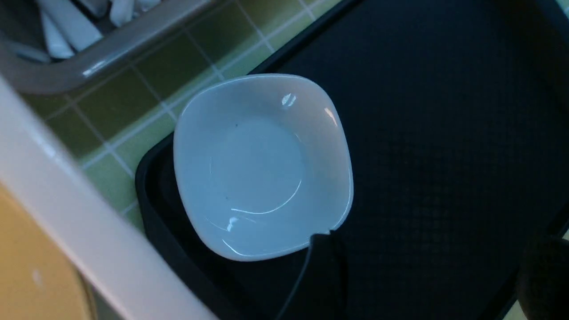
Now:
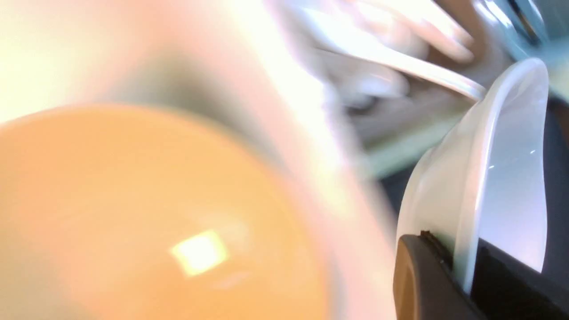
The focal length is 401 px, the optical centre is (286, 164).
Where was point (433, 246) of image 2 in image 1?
on the gripper
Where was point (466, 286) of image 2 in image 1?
on the gripper
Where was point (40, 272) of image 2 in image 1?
out of view
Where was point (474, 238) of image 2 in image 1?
moved
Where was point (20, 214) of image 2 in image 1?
out of view
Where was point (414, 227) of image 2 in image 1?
moved
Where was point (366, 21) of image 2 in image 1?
out of view
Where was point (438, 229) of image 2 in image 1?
moved
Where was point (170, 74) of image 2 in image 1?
out of view
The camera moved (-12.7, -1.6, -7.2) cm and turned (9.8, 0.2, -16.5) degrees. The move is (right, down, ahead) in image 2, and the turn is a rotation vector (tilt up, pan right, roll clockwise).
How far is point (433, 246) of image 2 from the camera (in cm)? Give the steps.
Match in image 1: it moves with the camera, so can't triangulate
Estimated depth ≈ 10.6 cm
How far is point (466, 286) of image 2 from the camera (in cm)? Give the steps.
Match in image 1: it moves with the camera, so can't triangulate
Estimated depth ≈ 9.2 cm
